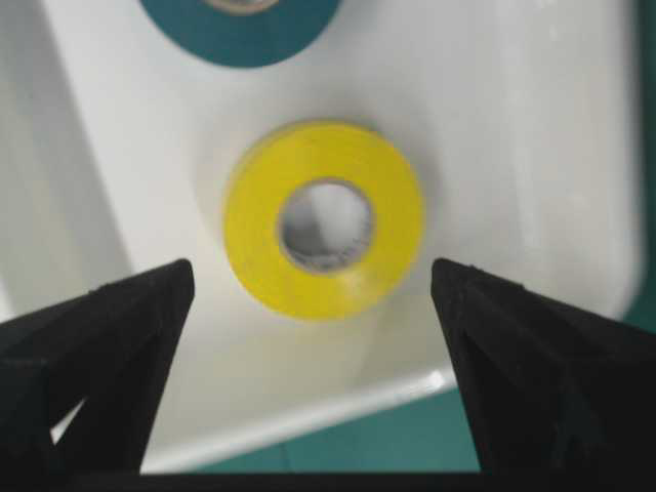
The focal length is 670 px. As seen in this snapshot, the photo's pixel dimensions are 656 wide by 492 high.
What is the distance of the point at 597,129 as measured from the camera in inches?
9.11

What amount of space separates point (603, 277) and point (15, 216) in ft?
0.68

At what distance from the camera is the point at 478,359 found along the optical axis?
13.3cm

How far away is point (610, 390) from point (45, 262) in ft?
0.63

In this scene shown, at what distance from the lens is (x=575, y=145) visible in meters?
0.24

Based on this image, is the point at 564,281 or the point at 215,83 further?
the point at 564,281

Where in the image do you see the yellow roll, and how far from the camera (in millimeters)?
(323, 219), 249 millimeters

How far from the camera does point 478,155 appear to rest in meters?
0.26

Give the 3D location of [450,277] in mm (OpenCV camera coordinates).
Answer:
(27, 5, 144)

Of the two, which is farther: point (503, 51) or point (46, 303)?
point (503, 51)

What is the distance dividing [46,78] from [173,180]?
0.176ft

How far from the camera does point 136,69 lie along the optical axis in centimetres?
22.7

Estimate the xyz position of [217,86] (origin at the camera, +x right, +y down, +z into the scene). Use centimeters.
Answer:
(-3.7, -6.0, 23.4)

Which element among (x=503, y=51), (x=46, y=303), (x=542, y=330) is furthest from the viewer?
(x=503, y=51)

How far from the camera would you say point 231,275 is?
0.844 ft

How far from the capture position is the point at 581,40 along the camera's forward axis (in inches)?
8.82

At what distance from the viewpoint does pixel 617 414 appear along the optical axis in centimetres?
7.9
